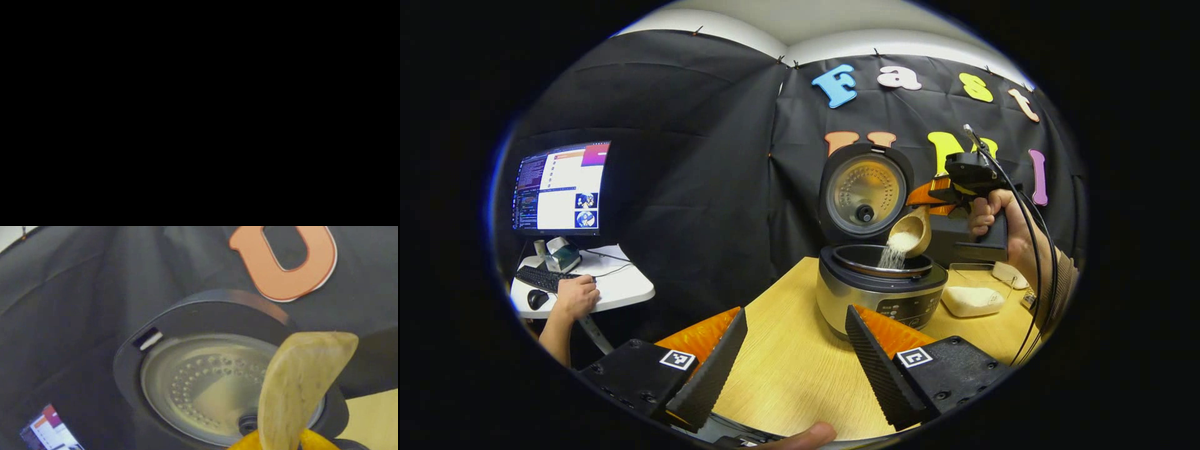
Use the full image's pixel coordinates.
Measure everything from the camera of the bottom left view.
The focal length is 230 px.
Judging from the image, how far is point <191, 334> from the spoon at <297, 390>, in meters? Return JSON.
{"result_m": 0.093}
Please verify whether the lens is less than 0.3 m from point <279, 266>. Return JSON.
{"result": false}
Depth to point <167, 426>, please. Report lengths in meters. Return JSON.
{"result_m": 0.226}
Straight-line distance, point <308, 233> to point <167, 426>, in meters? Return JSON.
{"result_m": 0.532}
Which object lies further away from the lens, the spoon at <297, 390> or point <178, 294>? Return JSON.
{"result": "point <178, 294>"}
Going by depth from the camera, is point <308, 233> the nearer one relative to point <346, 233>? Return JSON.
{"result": false}
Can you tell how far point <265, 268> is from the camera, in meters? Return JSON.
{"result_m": 0.591}
